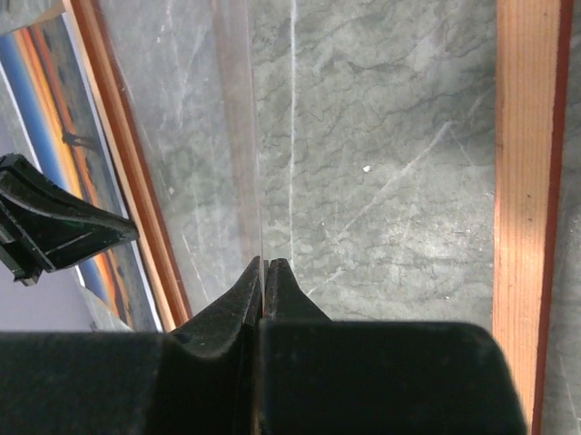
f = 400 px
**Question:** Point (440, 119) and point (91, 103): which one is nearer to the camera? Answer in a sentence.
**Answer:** Pretty sure it's point (440, 119).

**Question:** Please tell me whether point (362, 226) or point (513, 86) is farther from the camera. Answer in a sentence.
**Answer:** The farther one is point (362, 226).

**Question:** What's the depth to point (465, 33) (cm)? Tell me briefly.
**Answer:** 14.2 cm from the camera.

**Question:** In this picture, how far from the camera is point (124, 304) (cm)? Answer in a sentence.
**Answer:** The camera is 55.4 cm from point (124, 304).

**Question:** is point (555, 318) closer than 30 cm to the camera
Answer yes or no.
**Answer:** Yes.

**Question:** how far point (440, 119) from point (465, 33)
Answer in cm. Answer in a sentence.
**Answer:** My estimate is 3.2 cm.

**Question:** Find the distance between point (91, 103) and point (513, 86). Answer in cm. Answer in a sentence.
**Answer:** I'd say 36.9 cm.

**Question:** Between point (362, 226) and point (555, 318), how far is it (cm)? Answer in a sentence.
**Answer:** That's roughly 9.3 cm.

